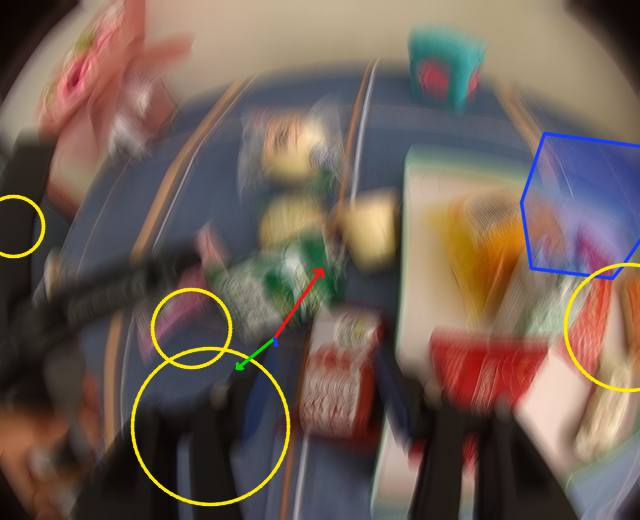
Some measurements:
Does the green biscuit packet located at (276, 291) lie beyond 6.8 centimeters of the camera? Yep.
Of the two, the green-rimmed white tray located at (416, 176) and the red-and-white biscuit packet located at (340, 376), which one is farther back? I'd go with the green-rimmed white tray.
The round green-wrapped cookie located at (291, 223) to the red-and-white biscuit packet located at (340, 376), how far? Estimated: 10.4 centimeters.
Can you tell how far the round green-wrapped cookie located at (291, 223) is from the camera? I'd say 16.5 centimeters.
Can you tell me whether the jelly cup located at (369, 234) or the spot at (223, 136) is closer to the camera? It looks like the jelly cup located at (369, 234) is nearer.
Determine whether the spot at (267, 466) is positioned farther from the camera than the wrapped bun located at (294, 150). Nope.
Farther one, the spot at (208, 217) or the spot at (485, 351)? It would be the spot at (208, 217).
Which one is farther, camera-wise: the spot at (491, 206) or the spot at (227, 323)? That's the spot at (227, 323).
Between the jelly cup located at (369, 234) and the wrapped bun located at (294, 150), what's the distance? The distance is about 8.8 centimeters.
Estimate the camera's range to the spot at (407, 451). Roughly 12.0 centimeters from the viewpoint.
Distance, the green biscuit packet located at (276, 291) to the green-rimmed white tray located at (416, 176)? It's about 13.3 centimeters.
